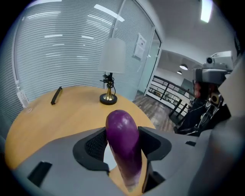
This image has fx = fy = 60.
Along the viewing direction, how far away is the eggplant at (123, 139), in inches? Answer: about 3.1 inches
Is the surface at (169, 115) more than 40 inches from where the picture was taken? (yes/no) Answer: yes
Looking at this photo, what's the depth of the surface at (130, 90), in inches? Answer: about 58.3 inches
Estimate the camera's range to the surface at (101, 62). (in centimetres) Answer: about 25.1 centimetres
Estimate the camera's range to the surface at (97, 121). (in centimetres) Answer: about 25.8 centimetres
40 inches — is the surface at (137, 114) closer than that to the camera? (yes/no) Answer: yes
